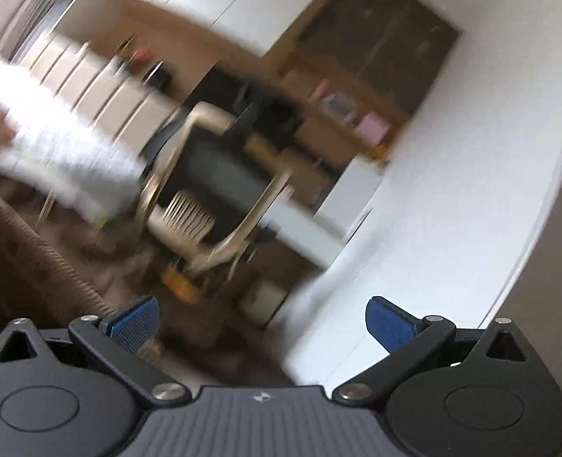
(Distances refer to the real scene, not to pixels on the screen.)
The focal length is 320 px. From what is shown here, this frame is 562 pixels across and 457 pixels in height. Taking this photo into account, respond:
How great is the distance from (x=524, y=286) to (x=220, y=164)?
1062 millimetres

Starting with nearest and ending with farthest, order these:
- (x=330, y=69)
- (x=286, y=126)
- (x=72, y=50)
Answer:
1. (x=286, y=126)
2. (x=72, y=50)
3. (x=330, y=69)

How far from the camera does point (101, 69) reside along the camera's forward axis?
1.462 meters

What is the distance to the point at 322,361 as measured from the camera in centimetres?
109.3

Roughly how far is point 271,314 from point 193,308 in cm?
157.5

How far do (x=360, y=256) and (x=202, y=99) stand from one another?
1384 millimetres

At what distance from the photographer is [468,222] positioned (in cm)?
82.3

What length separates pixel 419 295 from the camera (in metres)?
0.855

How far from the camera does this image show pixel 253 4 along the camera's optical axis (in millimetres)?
1609

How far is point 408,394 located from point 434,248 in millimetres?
985

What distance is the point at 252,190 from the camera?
1.185 metres

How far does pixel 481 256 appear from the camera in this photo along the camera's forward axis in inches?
27.34

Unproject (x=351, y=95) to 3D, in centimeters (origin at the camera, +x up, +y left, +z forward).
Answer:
(95.5, -51.7, 212.8)

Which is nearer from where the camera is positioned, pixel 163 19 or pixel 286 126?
pixel 286 126

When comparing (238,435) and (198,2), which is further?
(198,2)

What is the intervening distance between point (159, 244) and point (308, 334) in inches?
29.03

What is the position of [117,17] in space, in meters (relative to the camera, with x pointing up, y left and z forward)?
(1.662, 1.256, 1.838)

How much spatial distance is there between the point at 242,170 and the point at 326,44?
1.611m

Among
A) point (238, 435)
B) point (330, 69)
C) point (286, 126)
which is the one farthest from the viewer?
point (330, 69)

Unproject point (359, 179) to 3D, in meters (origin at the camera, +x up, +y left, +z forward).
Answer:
(0.274, -0.443, 1.747)

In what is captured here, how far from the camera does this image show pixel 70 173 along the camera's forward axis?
70.7 cm

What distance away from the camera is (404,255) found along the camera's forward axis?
107.1 cm
